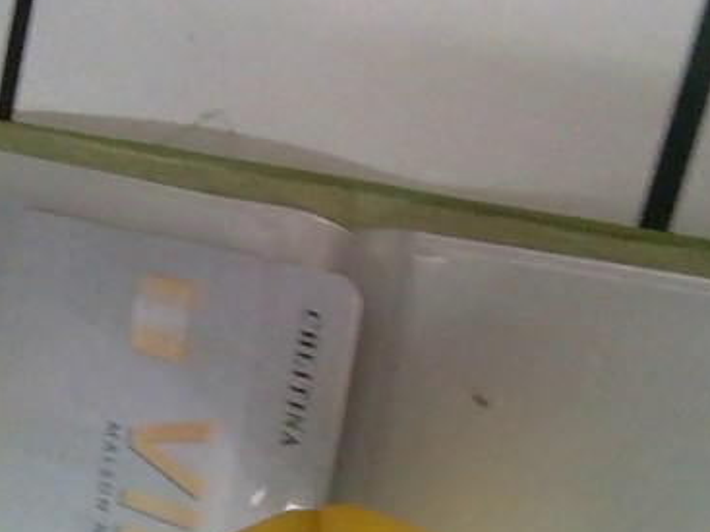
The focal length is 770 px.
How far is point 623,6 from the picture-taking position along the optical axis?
0.099 metres

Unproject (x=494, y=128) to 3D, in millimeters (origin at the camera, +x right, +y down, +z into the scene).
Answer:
(18, -18, 103)

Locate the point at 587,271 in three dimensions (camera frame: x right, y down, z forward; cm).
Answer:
(2.7, 0.1, 9.1)

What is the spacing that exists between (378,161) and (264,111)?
0.061 feet

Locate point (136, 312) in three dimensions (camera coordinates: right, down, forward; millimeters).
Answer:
(-30, 6, 104)

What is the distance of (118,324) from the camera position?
4.13 inches

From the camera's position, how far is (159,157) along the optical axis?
0.355 ft

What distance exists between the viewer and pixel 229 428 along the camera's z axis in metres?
0.102

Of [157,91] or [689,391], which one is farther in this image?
[157,91]

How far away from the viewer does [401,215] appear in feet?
0.327

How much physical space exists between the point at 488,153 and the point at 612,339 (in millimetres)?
29

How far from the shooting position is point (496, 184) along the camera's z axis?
0.340 ft

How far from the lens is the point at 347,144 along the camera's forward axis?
0.354 feet

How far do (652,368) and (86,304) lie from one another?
0.244ft

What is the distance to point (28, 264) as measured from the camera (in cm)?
10.9

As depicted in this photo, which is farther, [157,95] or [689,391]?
[157,95]

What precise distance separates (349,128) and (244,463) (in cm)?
4.8

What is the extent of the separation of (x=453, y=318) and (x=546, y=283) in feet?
0.038

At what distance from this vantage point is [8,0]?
0.119m

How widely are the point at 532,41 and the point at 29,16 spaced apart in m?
0.078
